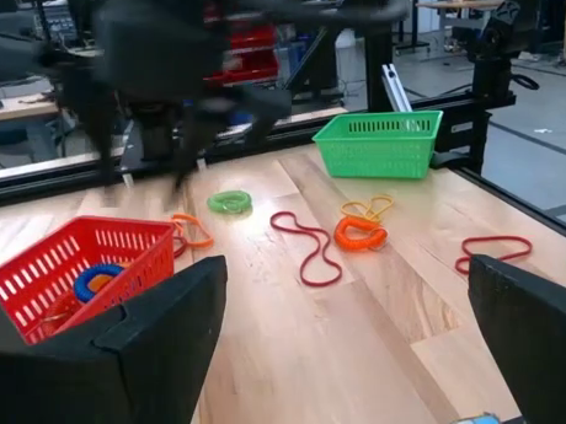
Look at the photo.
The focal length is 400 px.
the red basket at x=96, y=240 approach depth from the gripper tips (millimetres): 236
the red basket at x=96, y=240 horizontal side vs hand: left
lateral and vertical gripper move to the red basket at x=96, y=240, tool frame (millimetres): left: 212 and down: 99
